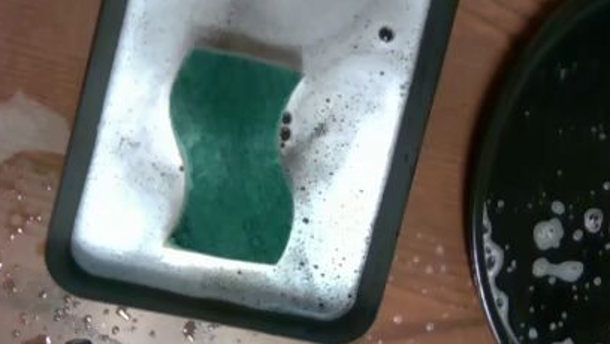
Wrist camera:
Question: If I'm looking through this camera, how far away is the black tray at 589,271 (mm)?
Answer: 341 mm.

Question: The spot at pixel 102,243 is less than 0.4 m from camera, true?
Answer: Yes.

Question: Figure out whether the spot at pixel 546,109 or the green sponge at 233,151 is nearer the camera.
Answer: The green sponge at 233,151.

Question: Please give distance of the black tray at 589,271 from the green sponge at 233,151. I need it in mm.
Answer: 263 mm.

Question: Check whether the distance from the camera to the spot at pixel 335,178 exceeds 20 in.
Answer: No.

